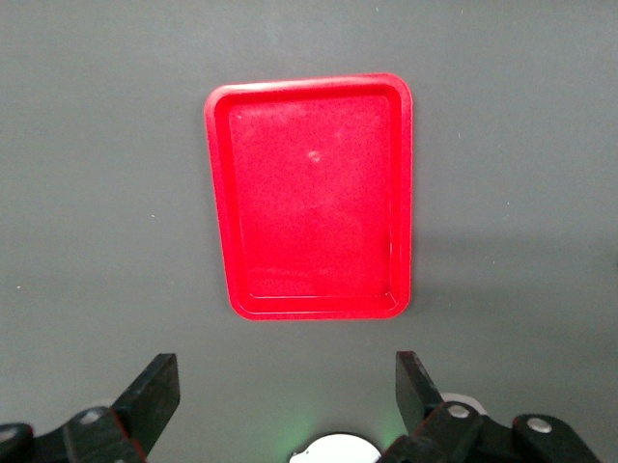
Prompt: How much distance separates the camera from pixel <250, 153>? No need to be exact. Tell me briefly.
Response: About 52 centimetres from the camera.

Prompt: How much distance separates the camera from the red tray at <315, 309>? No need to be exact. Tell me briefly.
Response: About 56 centimetres from the camera.

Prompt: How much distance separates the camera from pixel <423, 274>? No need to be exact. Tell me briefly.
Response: About 55 centimetres from the camera.

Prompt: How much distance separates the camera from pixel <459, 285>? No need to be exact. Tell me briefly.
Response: About 55 centimetres from the camera.

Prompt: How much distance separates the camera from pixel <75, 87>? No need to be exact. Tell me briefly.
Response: About 52 centimetres from the camera.

